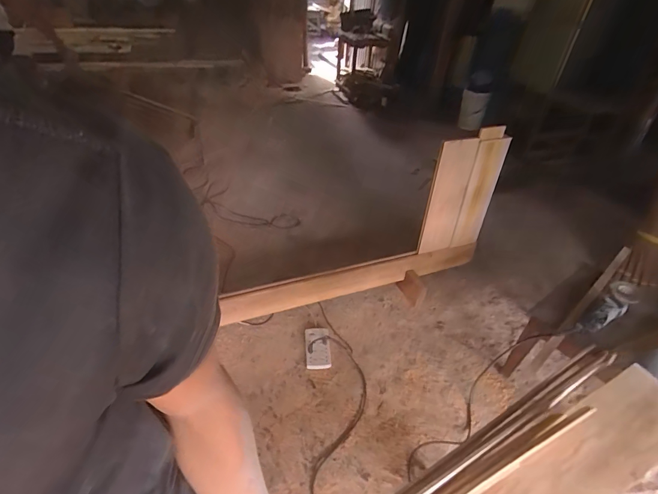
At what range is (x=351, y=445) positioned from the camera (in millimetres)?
1348

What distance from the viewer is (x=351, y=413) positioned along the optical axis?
1.45m

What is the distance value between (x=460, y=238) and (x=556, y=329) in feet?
2.47

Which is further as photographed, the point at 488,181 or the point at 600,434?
the point at 488,181

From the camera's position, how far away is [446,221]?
74.04 inches

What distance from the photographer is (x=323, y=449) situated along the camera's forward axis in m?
1.33

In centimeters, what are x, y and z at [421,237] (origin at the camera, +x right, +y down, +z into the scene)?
(51.6, -5.5, 198.6)

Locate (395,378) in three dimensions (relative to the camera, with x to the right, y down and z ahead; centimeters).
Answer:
(29.4, 58.2, 157.5)

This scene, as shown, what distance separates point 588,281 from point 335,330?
1.10m

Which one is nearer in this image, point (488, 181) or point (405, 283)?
point (488, 181)

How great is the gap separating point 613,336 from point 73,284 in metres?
1.72

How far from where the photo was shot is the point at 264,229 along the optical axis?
2.32 meters

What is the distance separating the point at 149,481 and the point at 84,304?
0.953ft

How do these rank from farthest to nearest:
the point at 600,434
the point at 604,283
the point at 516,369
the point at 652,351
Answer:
the point at 516,369 > the point at 604,283 > the point at 652,351 > the point at 600,434

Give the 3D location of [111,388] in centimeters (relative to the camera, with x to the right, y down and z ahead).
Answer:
(-9.4, 6.1, 15.4)

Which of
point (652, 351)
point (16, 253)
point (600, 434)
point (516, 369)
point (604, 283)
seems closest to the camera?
point (16, 253)

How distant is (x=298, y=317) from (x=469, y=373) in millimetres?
841

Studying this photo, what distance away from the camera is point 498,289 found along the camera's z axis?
2.07 m

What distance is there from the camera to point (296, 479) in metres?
1.26

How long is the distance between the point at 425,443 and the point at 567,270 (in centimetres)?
112.5

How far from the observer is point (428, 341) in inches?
68.17

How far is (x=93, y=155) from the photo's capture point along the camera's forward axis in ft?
0.42

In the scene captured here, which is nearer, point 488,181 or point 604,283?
point 604,283
